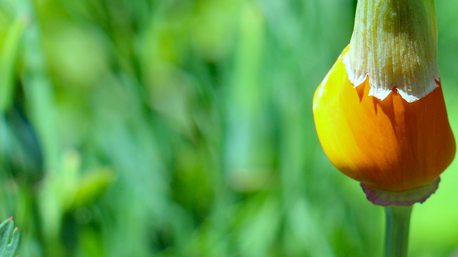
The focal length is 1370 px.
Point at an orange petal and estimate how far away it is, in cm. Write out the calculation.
Position in the image: (383, 133)
Edge pixels: (314, 102), (449, 163)
Size in pixels = sqrt((449 - 314)^2 + (163 - 102)^2) = 148 px
True size: about 1.3 cm
Distance from the camera = focal length * true size / size in pixels = 1370 * 1.3 / 148 = 12.0 cm
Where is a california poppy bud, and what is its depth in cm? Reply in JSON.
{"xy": [387, 61], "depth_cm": 11.8}
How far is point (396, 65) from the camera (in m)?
0.119
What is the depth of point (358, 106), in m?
0.119
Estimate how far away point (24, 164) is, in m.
0.172
